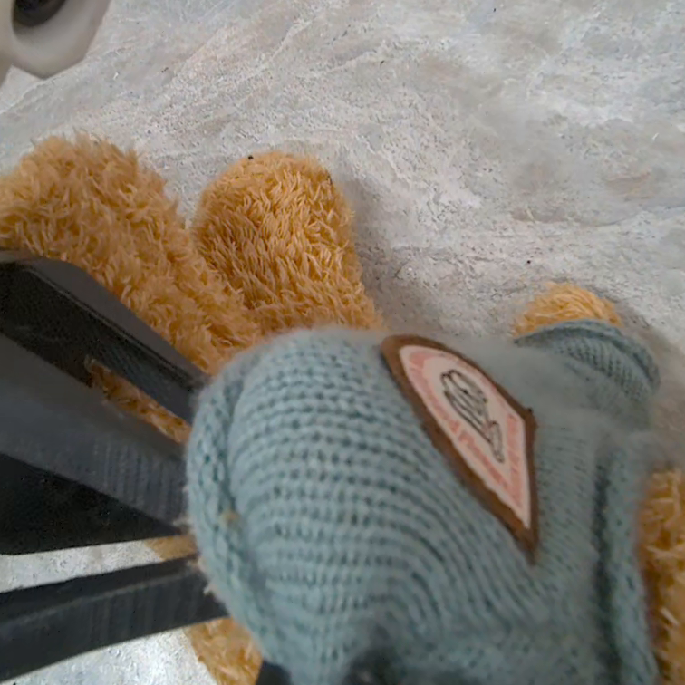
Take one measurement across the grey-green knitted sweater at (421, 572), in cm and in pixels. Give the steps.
True size ≈ 6.6 cm
Edge pixels: (207, 573), (640, 572)
Size in the image = √((640 − 207)² + (573 − 572)²) = 433 px
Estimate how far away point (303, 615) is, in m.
0.075
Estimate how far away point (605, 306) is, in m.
0.225
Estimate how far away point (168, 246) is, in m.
0.183
